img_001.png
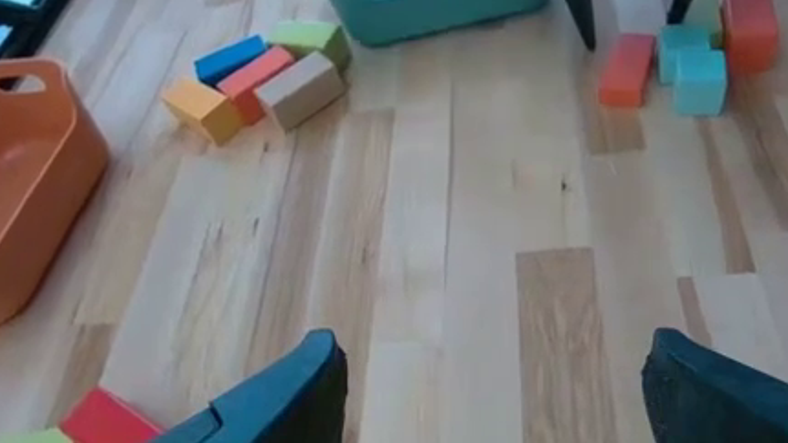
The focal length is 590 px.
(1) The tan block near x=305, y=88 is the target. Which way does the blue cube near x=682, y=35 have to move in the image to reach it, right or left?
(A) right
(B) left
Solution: B
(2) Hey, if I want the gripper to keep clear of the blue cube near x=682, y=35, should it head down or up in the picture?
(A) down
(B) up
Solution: A
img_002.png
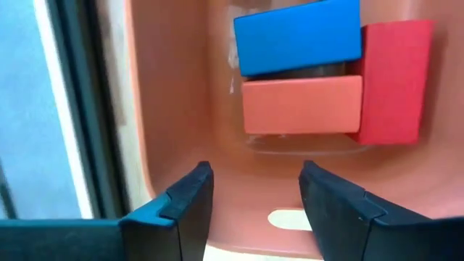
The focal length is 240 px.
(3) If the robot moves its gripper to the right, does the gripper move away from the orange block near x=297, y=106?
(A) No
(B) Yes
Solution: A
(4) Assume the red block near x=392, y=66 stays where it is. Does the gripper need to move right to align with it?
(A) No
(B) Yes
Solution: B
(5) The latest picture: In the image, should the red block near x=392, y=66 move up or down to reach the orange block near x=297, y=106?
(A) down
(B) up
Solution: A
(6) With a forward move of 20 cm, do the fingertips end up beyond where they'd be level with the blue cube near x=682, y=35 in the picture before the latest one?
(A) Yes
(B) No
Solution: B
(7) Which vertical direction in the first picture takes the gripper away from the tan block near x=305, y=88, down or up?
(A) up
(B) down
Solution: B
